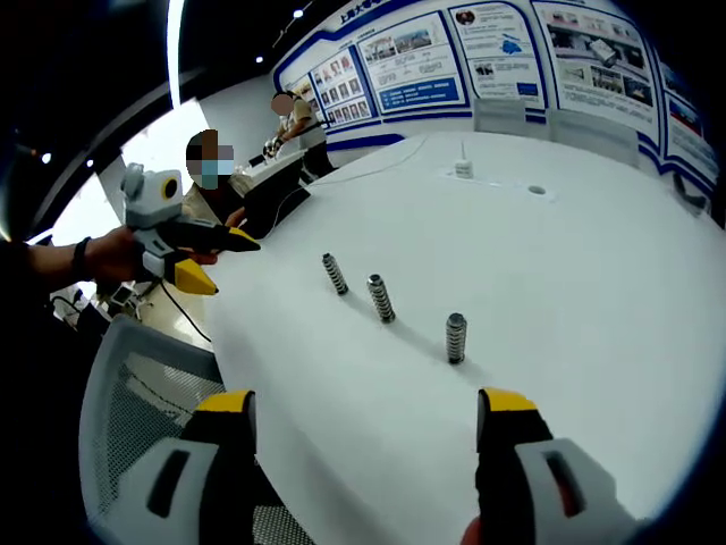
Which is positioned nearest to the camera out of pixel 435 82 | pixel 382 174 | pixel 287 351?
pixel 287 351

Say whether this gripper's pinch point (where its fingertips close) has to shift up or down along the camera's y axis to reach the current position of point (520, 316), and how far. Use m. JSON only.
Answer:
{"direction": "up", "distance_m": 0.027}

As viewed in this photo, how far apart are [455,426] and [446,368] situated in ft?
0.18

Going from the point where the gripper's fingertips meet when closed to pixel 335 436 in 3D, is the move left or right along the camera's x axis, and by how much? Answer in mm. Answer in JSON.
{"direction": "left", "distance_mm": 32}

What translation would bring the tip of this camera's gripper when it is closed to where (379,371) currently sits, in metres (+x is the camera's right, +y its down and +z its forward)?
(0.007, 0.022, 0.084)

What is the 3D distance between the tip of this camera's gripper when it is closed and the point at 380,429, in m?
0.07

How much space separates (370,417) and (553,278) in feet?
0.81

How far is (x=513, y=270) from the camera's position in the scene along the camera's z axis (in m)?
0.25

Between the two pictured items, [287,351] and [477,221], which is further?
[477,221]

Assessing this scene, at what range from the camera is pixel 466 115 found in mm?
1696

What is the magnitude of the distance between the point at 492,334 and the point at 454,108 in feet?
7.85

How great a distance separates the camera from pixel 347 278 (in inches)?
12.74

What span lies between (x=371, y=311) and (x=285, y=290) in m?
0.15

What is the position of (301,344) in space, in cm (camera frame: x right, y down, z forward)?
(-7.6, 7.3, 25.9)

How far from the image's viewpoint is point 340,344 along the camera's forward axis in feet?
0.80

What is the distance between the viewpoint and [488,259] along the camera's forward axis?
0.27 meters

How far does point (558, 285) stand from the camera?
0.683ft

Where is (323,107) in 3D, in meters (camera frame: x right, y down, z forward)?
(-0.669, -2.648, 2.900)

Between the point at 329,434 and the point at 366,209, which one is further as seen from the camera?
the point at 366,209

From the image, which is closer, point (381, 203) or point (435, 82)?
point (381, 203)

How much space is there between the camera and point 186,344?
262 millimetres

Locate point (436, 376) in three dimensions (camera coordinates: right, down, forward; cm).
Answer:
(5.9, 8.2, 18.9)

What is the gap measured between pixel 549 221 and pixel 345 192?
48.1 centimetres

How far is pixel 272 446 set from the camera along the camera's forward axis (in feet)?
0.56

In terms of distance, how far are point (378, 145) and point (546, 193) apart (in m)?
2.94

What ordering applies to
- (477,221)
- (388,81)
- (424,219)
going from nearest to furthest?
(477,221)
(424,219)
(388,81)

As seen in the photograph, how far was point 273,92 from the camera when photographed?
3315mm
